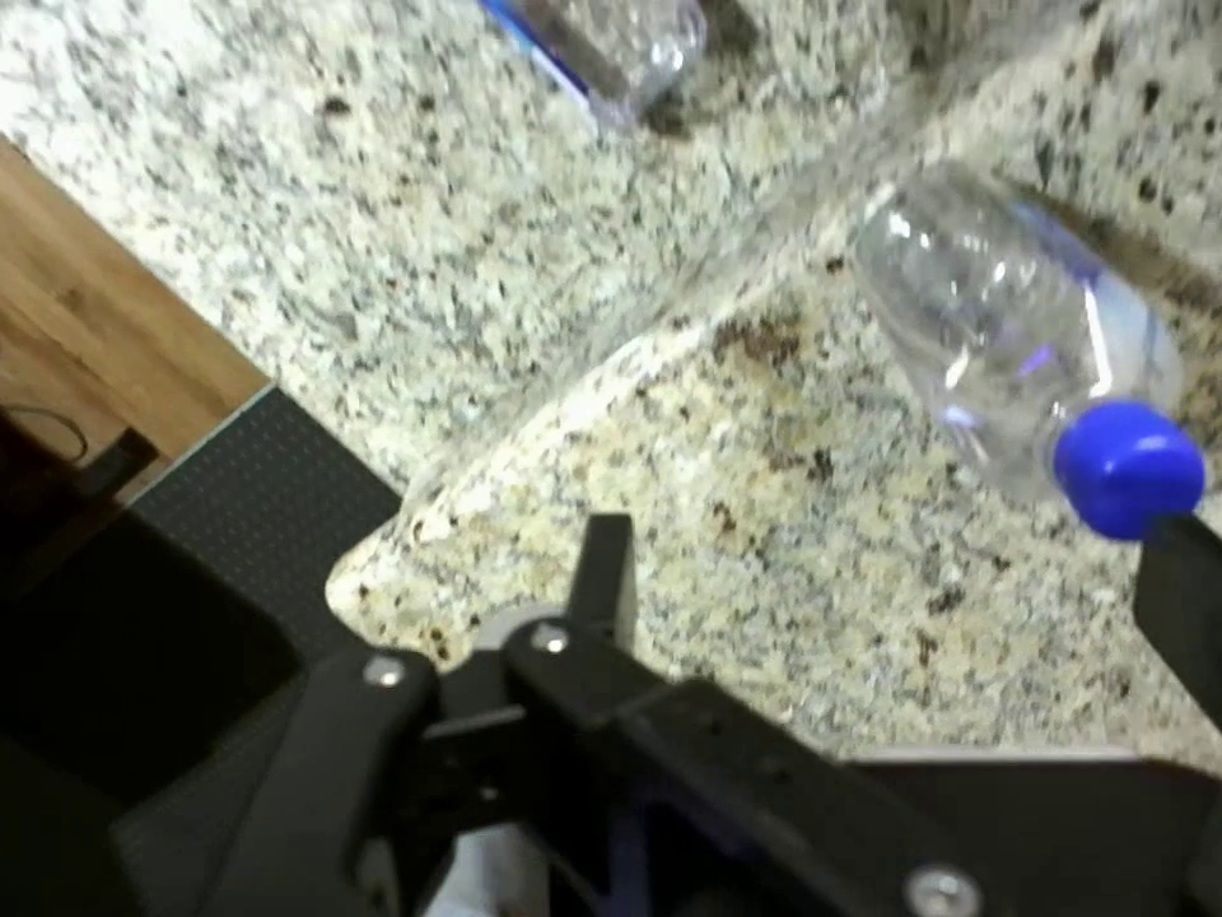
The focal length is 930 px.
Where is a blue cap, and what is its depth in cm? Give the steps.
Position in the image: (1128, 462)
Opposite edges: (1071, 505), (1181, 431)
Size in the image = √((1181 - 1071)² + (505 - 431)²) = 133 px
Actual size ≈ 2.9 cm
Depth = focal length × actual size / size in the image = 930 × 2.9 / 133 = 20.3 cm
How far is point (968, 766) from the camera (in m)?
0.096
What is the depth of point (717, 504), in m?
0.424
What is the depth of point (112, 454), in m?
1.429
